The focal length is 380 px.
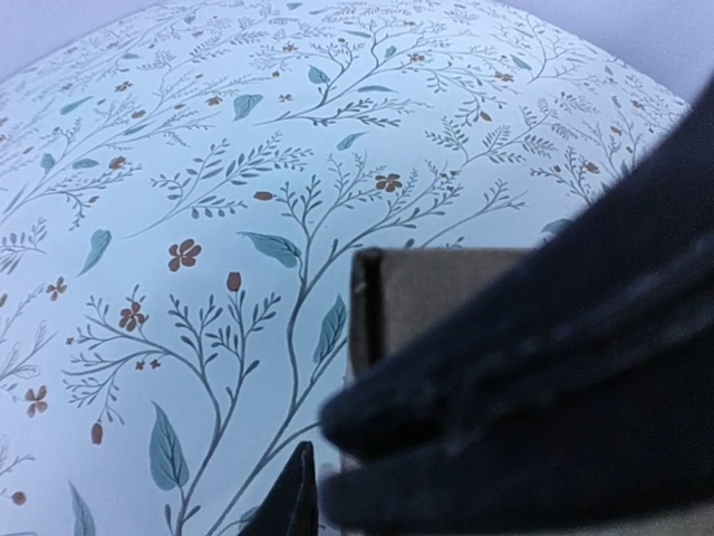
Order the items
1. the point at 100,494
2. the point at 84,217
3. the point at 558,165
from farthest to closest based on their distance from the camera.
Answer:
1. the point at 558,165
2. the point at 84,217
3. the point at 100,494

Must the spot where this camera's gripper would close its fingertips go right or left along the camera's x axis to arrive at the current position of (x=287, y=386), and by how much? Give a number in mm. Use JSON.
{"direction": "left", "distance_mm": 24}

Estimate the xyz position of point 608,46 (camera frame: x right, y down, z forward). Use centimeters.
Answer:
(35.9, -30.4, 39.3)

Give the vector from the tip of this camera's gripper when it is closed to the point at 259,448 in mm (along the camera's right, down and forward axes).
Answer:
(-32, 9, 21)

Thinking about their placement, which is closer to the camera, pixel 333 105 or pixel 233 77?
pixel 333 105

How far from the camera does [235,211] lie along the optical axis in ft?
0.568

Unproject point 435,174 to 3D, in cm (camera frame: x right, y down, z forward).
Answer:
(4.3, -4.6, 19.4)

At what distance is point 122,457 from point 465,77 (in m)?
0.317

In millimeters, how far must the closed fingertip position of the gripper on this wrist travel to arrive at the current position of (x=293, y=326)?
61

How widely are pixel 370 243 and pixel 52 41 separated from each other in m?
0.491

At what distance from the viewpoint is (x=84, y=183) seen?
0.599 feet

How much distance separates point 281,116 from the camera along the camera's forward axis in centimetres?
22.0

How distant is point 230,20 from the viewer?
1.085 ft

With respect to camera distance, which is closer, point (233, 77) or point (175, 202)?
point (175, 202)

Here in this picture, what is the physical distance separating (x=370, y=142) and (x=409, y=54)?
0.455 ft

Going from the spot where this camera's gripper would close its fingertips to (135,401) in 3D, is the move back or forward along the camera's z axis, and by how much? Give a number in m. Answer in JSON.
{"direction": "forward", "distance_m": 0.026}

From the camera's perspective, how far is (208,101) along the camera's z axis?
0.231m

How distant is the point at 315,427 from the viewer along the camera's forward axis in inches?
4.70

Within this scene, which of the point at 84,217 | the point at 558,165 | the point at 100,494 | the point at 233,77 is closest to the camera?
the point at 100,494

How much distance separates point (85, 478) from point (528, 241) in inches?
8.45

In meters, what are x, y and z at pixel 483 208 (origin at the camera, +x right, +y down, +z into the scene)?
(0.065, -0.027, 0.183)

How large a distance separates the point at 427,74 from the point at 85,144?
0.254 metres

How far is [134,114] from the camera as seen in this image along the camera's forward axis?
224 millimetres

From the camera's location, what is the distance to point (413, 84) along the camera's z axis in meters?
0.253

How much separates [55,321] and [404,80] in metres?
0.262

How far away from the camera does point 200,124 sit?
0.704 ft

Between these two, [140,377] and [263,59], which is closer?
[140,377]
